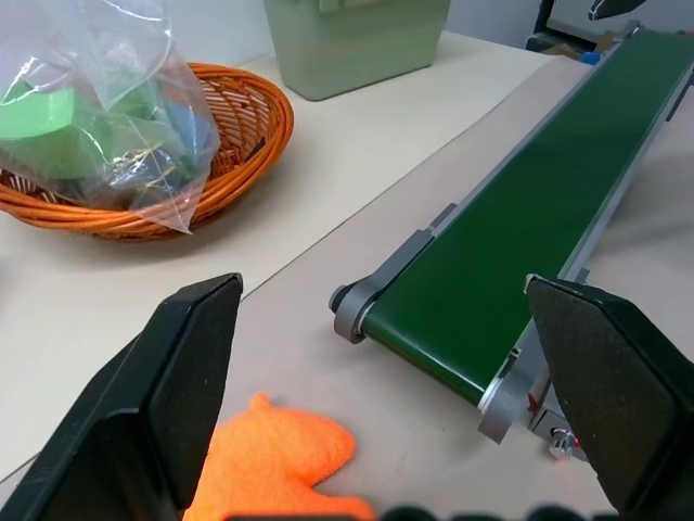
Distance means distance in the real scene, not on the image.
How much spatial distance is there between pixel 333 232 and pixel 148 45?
0.217 meters

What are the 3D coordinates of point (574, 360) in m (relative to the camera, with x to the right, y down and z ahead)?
(0.045, 0.019, 0.083)

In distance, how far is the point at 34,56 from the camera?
31.4 centimetres

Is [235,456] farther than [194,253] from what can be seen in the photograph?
No

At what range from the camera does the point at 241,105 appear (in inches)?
18.98

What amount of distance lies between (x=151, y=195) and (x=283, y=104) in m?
0.184

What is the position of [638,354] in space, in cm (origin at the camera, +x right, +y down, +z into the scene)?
(4.6, 1.4, 6.6)

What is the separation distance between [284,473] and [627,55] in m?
0.636

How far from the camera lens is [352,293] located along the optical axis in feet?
0.892

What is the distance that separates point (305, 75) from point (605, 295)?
562 millimetres

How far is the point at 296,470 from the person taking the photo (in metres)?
0.229

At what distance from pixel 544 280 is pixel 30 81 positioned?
1.274 ft

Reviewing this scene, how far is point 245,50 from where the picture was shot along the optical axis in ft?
2.090

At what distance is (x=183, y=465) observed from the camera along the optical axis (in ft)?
0.222

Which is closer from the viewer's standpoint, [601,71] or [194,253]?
[194,253]

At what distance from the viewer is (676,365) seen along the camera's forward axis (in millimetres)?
64

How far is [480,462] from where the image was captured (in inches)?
10.02

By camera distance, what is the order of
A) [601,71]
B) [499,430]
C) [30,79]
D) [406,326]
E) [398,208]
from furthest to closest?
[601,71] > [398,208] > [30,79] > [406,326] > [499,430]

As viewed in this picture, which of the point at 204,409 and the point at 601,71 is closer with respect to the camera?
the point at 204,409

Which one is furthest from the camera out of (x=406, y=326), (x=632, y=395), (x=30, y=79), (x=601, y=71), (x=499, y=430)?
(x=601, y=71)

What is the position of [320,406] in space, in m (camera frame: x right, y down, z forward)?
(-0.017, 0.094, 0.280)

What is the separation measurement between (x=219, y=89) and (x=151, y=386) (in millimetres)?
490

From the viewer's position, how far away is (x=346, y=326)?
26.3 centimetres
